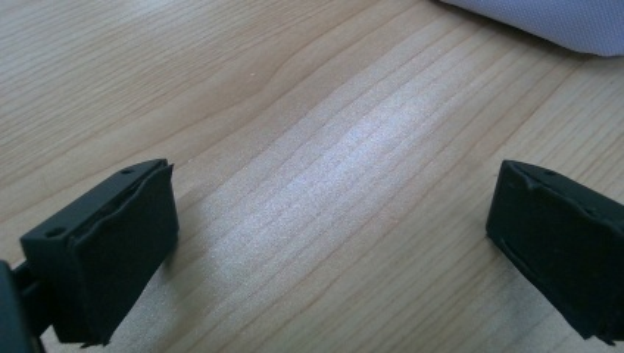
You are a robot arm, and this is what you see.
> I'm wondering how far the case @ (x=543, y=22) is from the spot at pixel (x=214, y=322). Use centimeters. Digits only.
15.1
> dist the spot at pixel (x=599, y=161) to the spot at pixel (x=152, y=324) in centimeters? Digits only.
15.0
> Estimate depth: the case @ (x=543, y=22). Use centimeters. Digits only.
11.6
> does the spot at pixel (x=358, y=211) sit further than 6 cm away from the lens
yes
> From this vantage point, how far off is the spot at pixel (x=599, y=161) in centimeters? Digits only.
10.7
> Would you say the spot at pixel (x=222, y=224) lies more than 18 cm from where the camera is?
no
